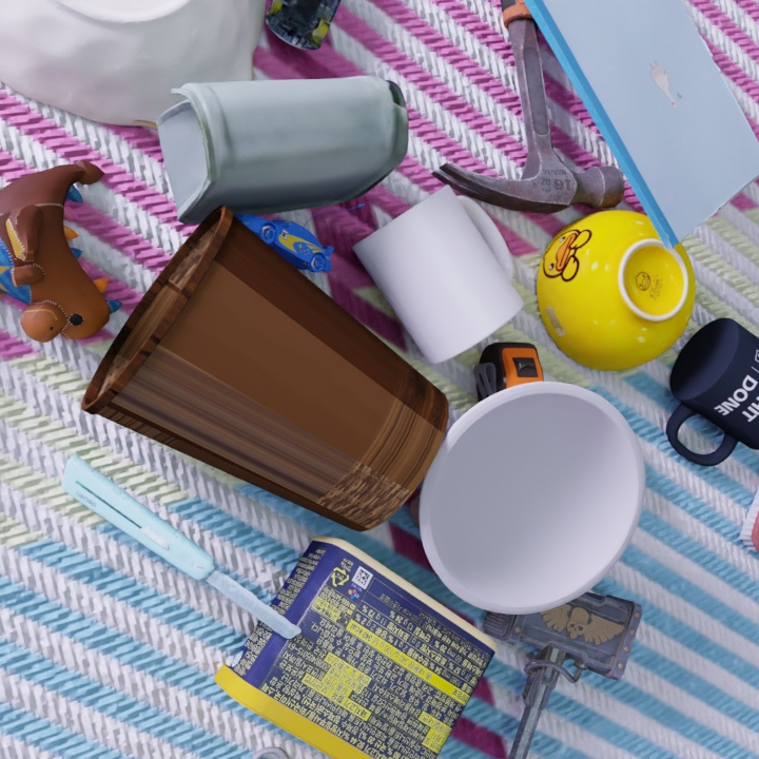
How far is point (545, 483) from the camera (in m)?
0.587
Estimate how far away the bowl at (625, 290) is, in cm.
68.9
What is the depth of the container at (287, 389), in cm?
55.5
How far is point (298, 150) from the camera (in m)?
0.530
